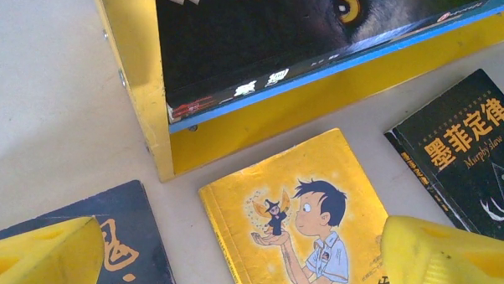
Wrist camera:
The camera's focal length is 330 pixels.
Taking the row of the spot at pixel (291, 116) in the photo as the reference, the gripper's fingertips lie below it.
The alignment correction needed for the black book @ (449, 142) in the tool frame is 21.5 cm right and 10.3 cm down.
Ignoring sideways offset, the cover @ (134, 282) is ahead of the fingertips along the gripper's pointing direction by 9.7 cm.
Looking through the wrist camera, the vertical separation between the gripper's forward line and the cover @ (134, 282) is 15.3 cm down.
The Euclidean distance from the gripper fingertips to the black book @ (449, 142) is 32.5 cm.
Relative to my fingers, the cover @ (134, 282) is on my left.
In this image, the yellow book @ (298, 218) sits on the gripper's right.
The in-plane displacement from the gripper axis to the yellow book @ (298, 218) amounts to 5.1 cm right and 13.5 cm down.
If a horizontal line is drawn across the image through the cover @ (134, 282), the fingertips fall above it.
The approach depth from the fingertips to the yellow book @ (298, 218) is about 14.8 cm.
